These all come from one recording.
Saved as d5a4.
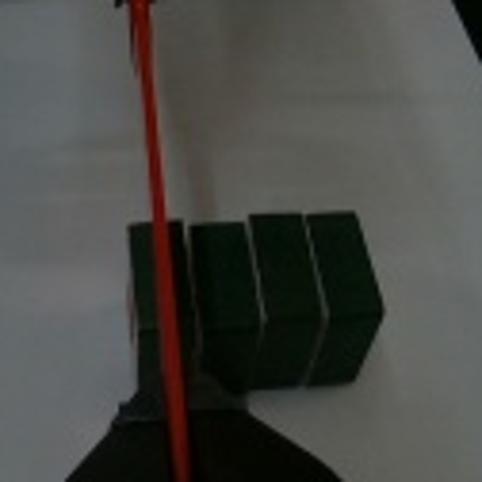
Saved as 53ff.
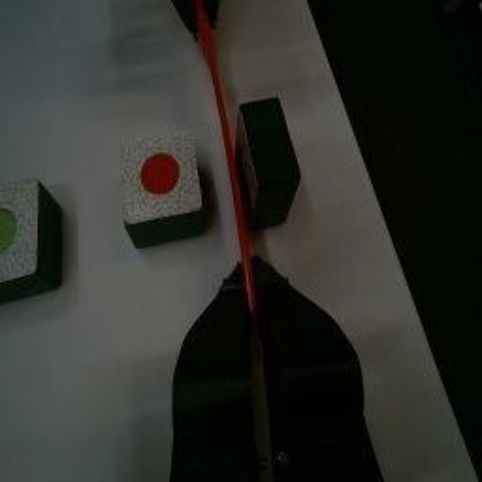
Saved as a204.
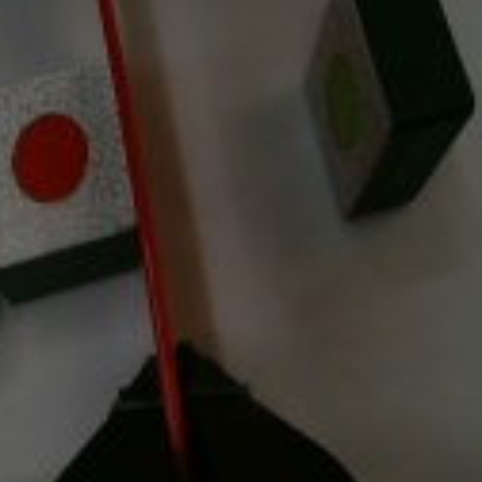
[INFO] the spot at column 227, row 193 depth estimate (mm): 167
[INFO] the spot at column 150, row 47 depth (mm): 177
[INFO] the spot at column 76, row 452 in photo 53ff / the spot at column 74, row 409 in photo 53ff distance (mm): 14
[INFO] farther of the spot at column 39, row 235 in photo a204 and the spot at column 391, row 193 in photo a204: spot at column 391, row 193 in photo a204
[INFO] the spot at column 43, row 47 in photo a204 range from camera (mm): 169
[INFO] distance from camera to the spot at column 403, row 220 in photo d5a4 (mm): 286
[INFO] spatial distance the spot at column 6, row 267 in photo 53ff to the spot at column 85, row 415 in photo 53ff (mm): 61
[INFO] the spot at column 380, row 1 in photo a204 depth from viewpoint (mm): 141
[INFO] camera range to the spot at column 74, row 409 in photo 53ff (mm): 133
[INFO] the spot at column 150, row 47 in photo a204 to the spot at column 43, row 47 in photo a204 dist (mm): 31
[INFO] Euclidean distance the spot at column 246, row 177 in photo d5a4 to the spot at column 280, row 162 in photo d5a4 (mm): 19
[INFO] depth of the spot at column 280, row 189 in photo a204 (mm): 169
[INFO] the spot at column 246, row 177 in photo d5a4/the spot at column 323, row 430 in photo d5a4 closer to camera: spot at column 323, row 430 in photo d5a4
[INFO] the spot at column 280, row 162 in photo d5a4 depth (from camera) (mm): 296
